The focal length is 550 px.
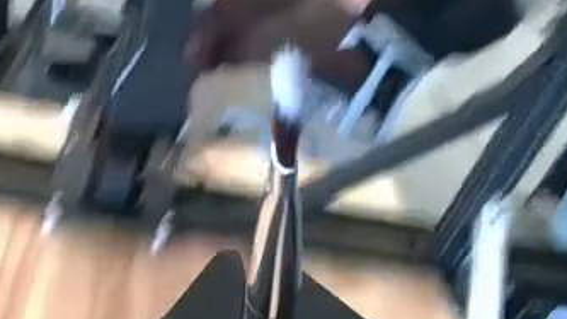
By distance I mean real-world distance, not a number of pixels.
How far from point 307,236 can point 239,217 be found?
0.077 metres

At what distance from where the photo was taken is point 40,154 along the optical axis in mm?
546

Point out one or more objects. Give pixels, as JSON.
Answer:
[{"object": "makeup brush", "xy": [274, 198]}]

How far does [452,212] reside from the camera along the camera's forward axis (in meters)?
0.604

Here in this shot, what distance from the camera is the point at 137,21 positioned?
0.423m

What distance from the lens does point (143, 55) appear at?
1.425ft

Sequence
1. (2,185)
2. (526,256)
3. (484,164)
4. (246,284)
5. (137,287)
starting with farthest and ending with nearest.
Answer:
(526,256)
(484,164)
(2,185)
(137,287)
(246,284)

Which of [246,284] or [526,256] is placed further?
[526,256]

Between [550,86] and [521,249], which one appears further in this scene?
[521,249]

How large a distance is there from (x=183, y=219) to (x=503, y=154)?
311 millimetres

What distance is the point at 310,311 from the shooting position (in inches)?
3.13

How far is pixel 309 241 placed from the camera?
0.582 meters

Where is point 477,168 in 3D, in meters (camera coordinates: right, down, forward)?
(0.188, 0.009, 0.575)

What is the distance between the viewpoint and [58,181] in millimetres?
518

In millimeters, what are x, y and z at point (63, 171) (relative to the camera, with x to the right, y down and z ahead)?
(-218, 12, 524)

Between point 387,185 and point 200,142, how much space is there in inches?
9.56

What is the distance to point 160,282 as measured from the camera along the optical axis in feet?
1.576

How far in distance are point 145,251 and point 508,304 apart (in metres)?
0.416
